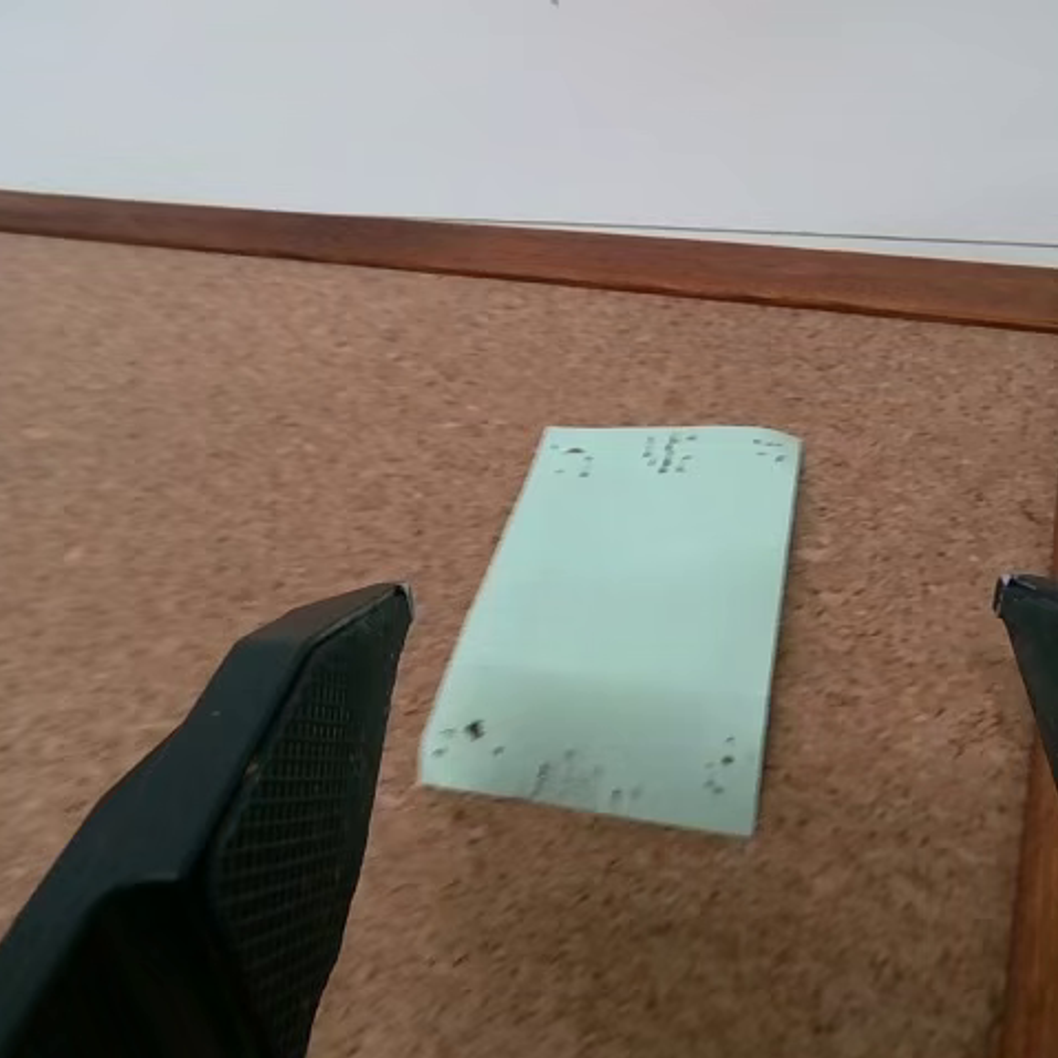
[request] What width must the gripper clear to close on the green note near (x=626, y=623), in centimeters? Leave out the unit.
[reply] 5
